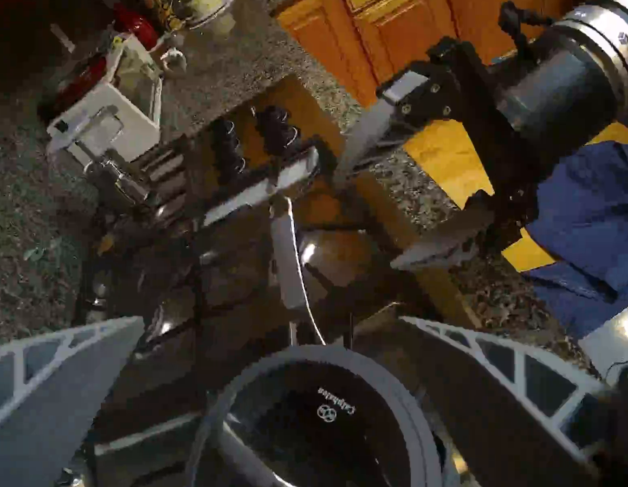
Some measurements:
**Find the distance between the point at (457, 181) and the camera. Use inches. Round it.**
Roughly 62 inches.

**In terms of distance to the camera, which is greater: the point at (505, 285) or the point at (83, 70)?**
The point at (83, 70), I'd say.

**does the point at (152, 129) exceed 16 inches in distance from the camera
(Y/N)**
Y

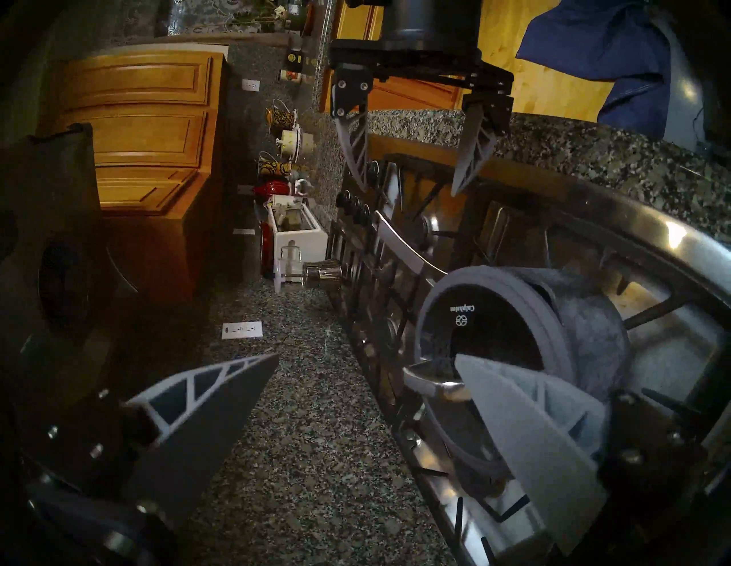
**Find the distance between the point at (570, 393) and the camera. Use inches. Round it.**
Roughly 3 inches.

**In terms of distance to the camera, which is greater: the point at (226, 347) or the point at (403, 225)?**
The point at (226, 347), I'd say.

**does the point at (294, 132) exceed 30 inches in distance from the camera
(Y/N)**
Y

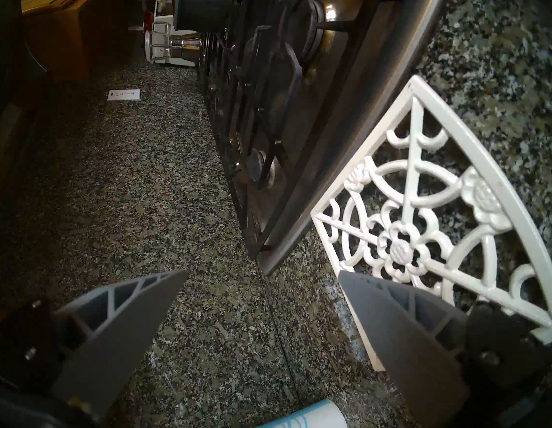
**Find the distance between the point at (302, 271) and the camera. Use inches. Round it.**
Roughly 14 inches.

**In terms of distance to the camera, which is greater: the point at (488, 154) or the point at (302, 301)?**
The point at (302, 301), I'd say.

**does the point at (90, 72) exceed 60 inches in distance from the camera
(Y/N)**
N

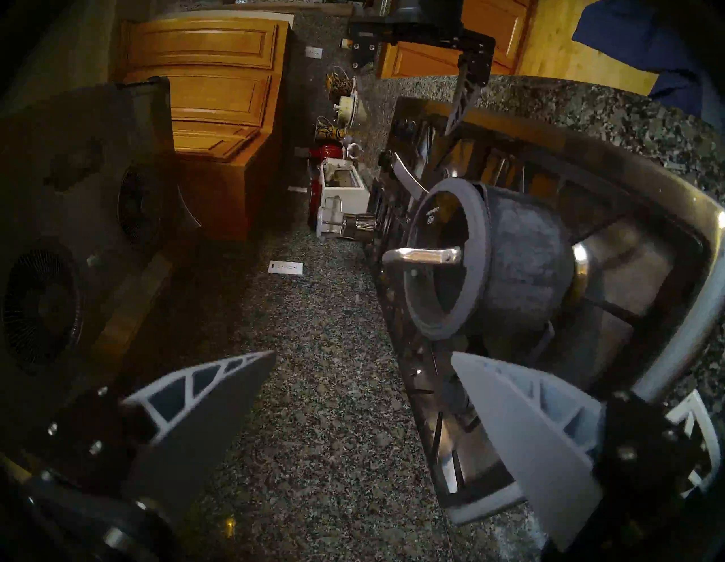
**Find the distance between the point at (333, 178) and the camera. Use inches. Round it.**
Roughly 45 inches.

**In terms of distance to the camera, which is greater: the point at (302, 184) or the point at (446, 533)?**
The point at (302, 184), I'd say.

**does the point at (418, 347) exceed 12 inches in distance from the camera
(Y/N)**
Y

